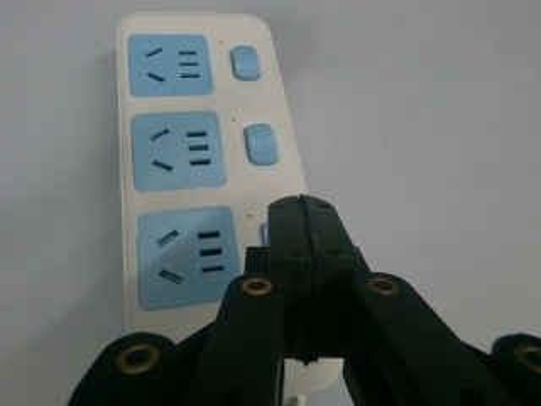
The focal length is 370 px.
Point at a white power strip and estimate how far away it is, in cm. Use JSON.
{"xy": [202, 170], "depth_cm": 13.9}
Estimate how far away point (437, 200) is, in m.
0.187
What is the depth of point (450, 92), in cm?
21.8
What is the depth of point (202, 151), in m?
0.143
